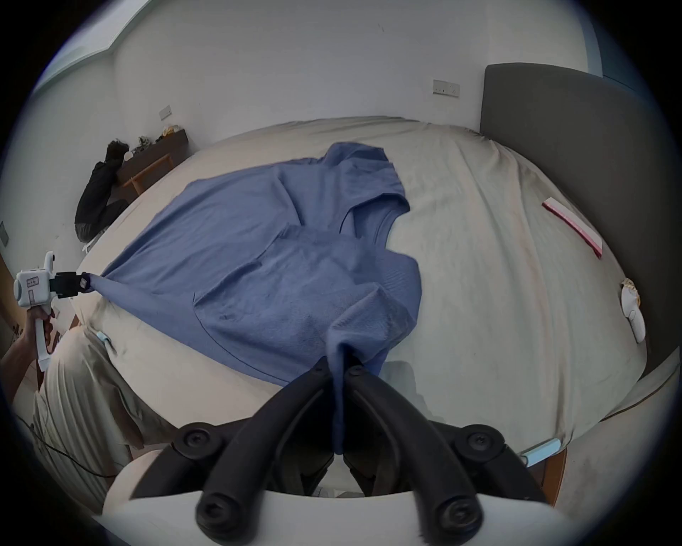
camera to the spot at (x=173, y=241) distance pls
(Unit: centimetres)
30 cm
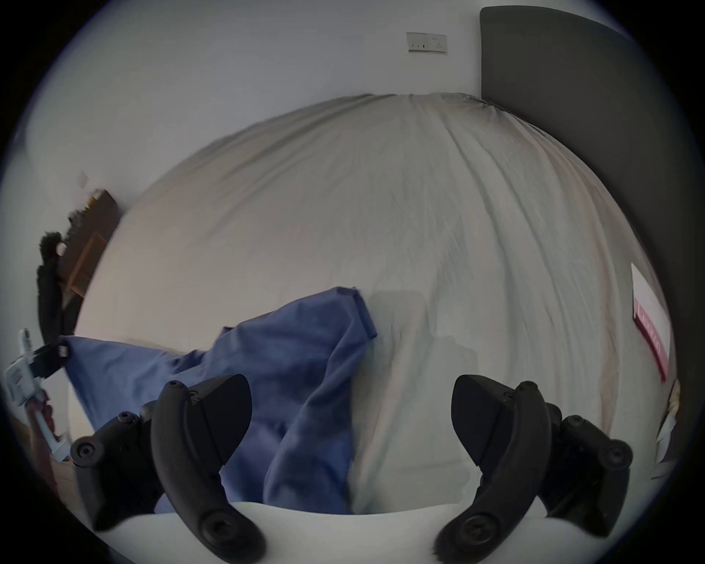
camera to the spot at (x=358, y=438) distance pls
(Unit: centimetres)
14 cm
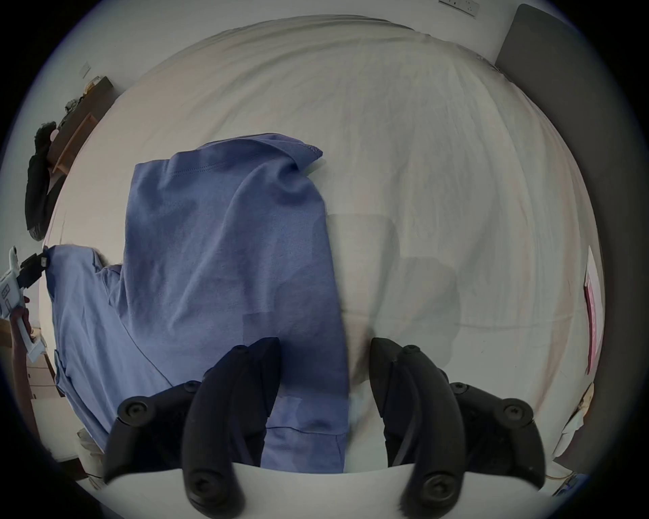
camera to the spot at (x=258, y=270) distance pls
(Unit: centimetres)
16 cm
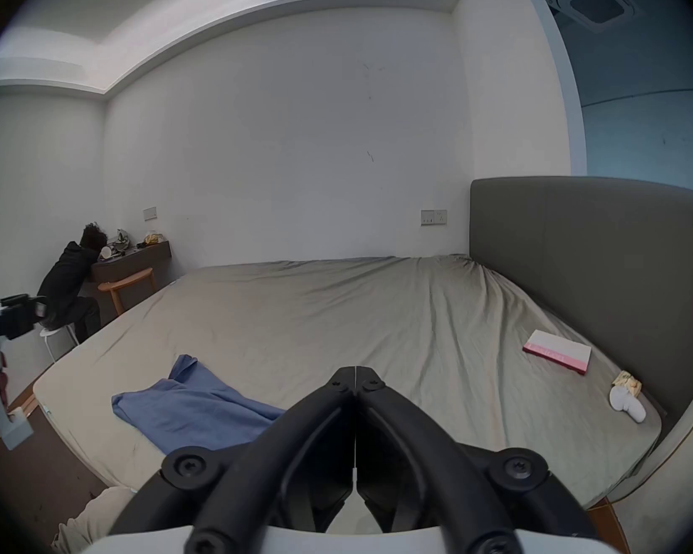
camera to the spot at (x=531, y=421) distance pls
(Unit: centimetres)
33 cm
